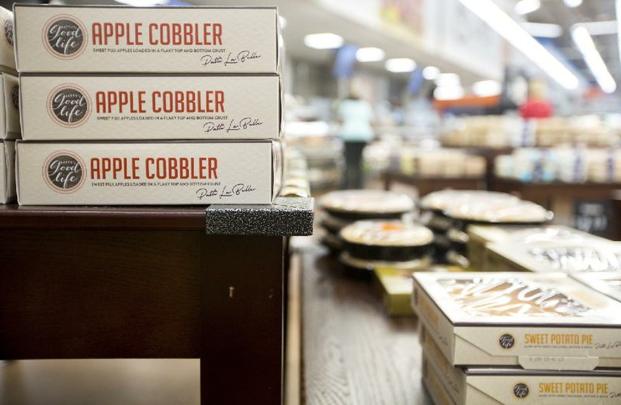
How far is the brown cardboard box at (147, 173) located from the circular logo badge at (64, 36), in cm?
Best guess: 14.3 cm.

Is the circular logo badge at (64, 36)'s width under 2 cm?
no

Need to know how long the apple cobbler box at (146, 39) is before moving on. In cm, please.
around 24.0 cm

